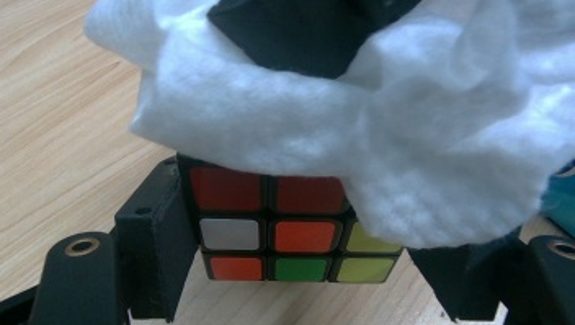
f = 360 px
quick check: the cube at (x=281, y=235) or pixel (x=2, y=44) closer to cam? Answer in a sentence. The nearer to the camera, of the cube at (x=281, y=235) and pixel (x=2, y=44), is the cube at (x=281, y=235).
Tell me the distance between the camera and pixel (x=183, y=245). Tell me briefly. The image puts pixel (x=183, y=245) at a depth of 80 mm.
Could you work out the distance between pixel (x=183, y=245) and the cube at (x=281, y=235)? Tell me briefly. Pixel (x=183, y=245) and the cube at (x=281, y=235) are 23 mm apart.
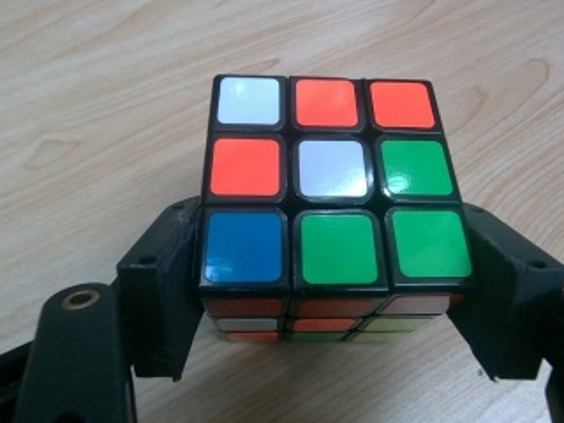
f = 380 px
quick check: the pale wood-grain table at (x=46, y=106) or pixel (x=74, y=224) closer to cam? Answer in a sentence. The nearer to the camera, of the pale wood-grain table at (x=46, y=106) and pixel (x=74, y=224), is pixel (x=74, y=224).
Tell me the distance between the camera and pixel (x=295, y=140). Tell me briefly. The image puts pixel (x=295, y=140) at a depth of 83 mm.
Could you work out the distance between the pale wood-grain table at (x=46, y=106) and pixel (x=282, y=214)? Answer in a sentence. The pale wood-grain table at (x=46, y=106) and pixel (x=282, y=214) are 135 mm apart.
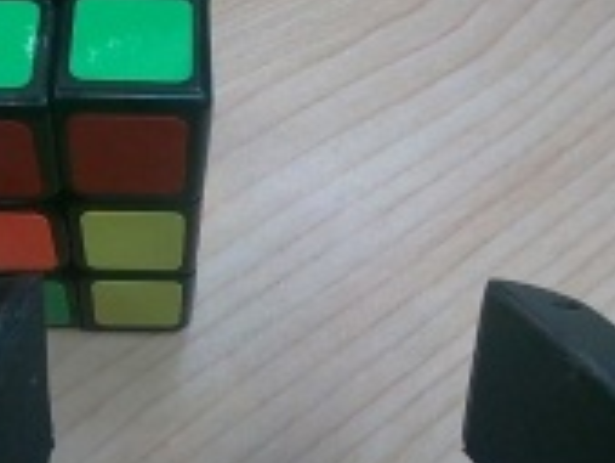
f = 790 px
quick check: pixel (x=416, y=118) or pixel (x=463, y=366) closer to cam? Answer in a sentence. The nearer to the camera, of pixel (x=416, y=118) and pixel (x=463, y=366), is pixel (x=463, y=366).
Tell me the distance between the camera and pixel (x=169, y=257). Tell me briefly. The image puts pixel (x=169, y=257) at a depth of 115 mm.
Could you work out the distance between pixel (x=307, y=351) and pixel (x=180, y=71)? Tell me briefly. Pixel (x=307, y=351) and pixel (x=180, y=71) are 63 mm apart.
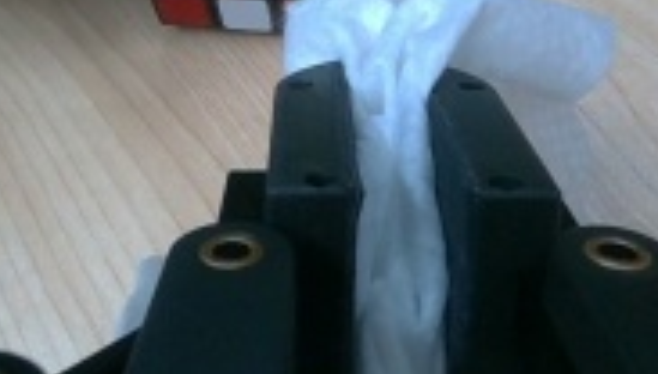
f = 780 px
quick check: pixel (x=149, y=23) or pixel (x=616, y=109) closer to cam? Answer in a sentence. The nearer to the camera, of pixel (x=149, y=23) and pixel (x=616, y=109), is pixel (x=616, y=109).
Tell me the distance between the camera and the crumpled white wipe at (x=422, y=70). Answer in a sentence. The image puts the crumpled white wipe at (x=422, y=70) at a depth of 103 mm.
Could you work out the distance between pixel (x=418, y=339) and the crumpled white wipe at (x=422, y=70)? Answer in a sentence. Pixel (x=418, y=339) and the crumpled white wipe at (x=422, y=70) are 35 mm apart.
